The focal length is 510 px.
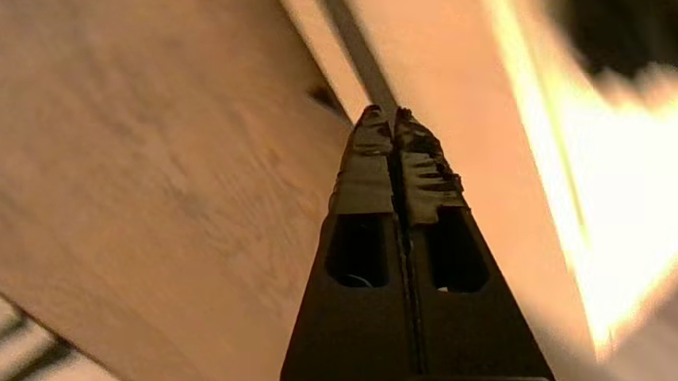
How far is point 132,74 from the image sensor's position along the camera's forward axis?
57.1 cm

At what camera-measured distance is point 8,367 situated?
621mm

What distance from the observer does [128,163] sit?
1.983 ft

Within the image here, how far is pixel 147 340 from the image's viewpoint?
2.299ft

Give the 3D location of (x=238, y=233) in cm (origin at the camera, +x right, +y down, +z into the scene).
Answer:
(-13.9, 5.8, 70.9)

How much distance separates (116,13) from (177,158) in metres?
0.180

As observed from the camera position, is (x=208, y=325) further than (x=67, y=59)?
Yes

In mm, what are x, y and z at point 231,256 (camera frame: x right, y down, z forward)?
(-149, 90, 717)

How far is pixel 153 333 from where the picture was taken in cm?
70.2

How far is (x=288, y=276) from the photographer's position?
2.548 feet

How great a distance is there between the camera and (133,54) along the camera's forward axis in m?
0.563

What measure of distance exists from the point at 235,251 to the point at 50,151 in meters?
0.267

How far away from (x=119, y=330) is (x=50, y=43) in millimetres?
370

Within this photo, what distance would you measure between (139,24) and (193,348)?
1.474ft

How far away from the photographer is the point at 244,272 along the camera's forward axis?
73.7 cm

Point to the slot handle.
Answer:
[339,20]
